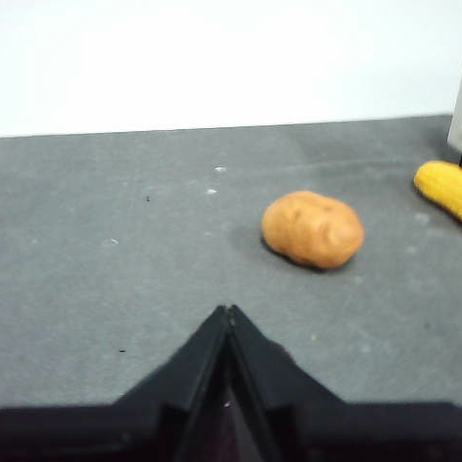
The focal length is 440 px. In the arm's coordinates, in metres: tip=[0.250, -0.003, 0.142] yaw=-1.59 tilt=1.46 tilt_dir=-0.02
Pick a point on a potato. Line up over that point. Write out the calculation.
Potato: at (312, 228)
Spot straight below the gripper: below the image
Gap right in the image ≈ 0.068 m
Gap up in the image ≈ 0.214 m
Image right, in the arm's axes = (cos(yaw), sin(yaw)) = (cos(-1.59), sin(-1.59)) = (-0.019, -1.000)
Image up, in the arm's axes = (-sin(yaw), cos(yaw)) = (1.000, -0.019)
Move = gap right × image right + gap up × image up = 0.068 × (-0.019, -1.000) + 0.214 × (1.000, -0.019) = (0.213, -0.072) m
Target = tip + move = (0.250, -0.003) + (0.213, -0.072) = (0.463, -0.075) m
Distance to move = √(0.213² + (-0.072)²) = 0.225 m
Lined up before the move (within 0.02 m)? 0.225 ≥ 0.02, so no
